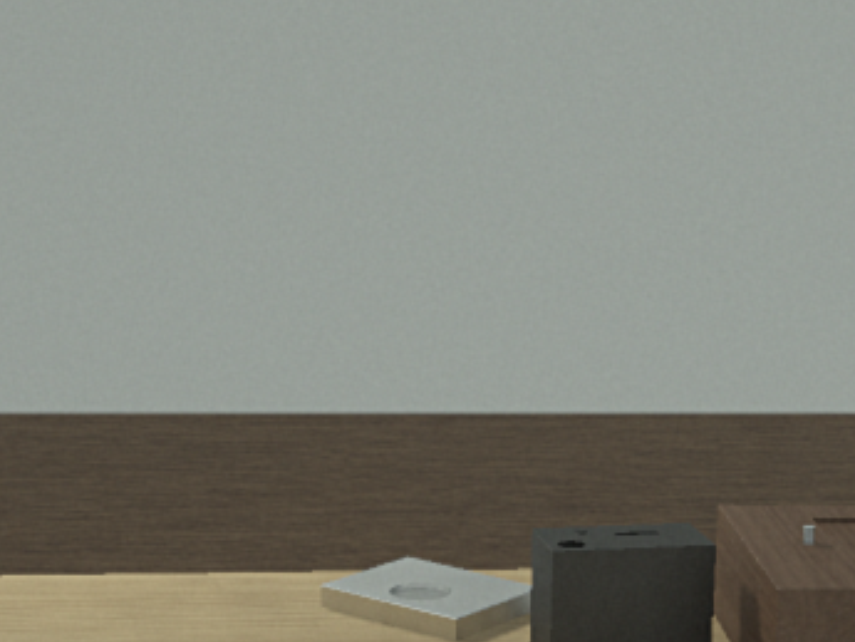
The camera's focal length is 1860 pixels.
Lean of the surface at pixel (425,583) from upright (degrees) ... 85
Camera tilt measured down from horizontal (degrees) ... 9
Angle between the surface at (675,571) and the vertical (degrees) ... 0
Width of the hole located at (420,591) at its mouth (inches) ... 1.6
